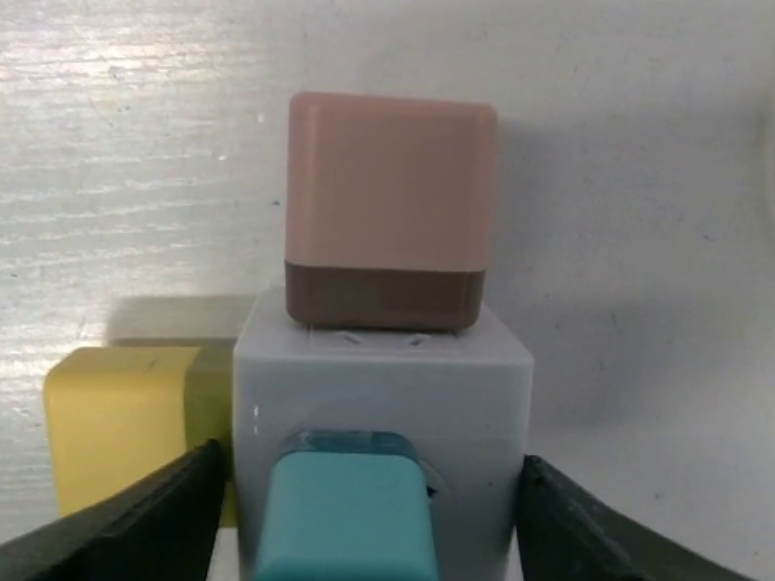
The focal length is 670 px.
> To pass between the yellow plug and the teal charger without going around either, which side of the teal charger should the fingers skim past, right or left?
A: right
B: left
B
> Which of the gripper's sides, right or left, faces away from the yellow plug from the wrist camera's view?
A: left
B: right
B
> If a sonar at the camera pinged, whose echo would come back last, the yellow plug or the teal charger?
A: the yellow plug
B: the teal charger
A
